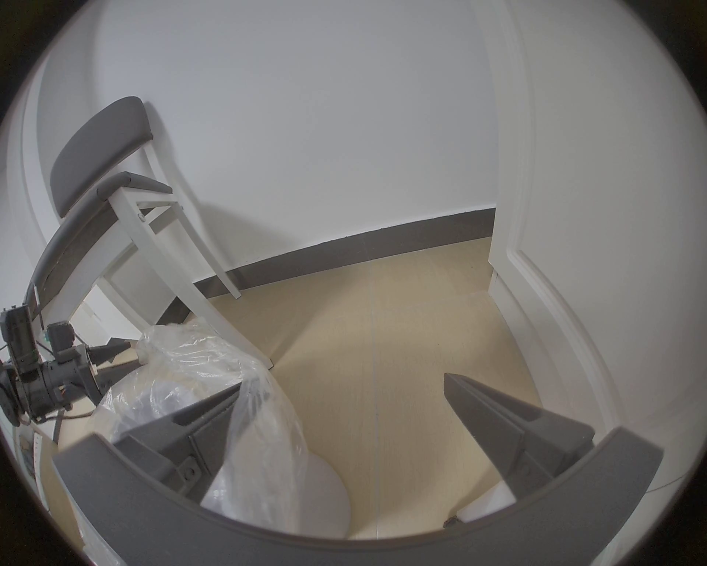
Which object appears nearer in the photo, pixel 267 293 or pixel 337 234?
pixel 337 234

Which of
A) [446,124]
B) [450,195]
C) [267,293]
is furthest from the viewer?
[267,293]

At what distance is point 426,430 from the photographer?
0.23 meters

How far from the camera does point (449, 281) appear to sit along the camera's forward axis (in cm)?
42.5

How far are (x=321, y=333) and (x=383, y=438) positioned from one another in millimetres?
250

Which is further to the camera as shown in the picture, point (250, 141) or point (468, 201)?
point (468, 201)

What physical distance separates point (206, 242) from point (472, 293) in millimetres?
794

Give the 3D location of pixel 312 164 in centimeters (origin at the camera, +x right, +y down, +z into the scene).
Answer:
(-9.8, -27.8, 40.1)

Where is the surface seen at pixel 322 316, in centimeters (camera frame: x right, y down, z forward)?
(-7.8, 8.2, 46.0)

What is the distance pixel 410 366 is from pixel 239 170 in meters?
0.59

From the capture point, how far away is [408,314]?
393mm

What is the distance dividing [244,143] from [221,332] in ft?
1.41

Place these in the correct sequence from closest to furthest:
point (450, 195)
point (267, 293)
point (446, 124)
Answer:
point (446, 124) < point (450, 195) < point (267, 293)

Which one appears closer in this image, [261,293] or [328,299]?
[328,299]

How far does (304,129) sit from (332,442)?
0.61 m

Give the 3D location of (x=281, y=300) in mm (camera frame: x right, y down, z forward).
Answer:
(-217, 53, 551)

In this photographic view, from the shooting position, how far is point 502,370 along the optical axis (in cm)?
25.0

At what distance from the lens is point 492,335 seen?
29.8cm

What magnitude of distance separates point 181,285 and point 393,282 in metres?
0.44

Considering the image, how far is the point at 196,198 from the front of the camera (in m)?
0.44

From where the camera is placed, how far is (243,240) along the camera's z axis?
1.756ft

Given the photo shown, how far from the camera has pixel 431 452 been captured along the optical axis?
20.2 cm

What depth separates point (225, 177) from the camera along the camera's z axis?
0.41m
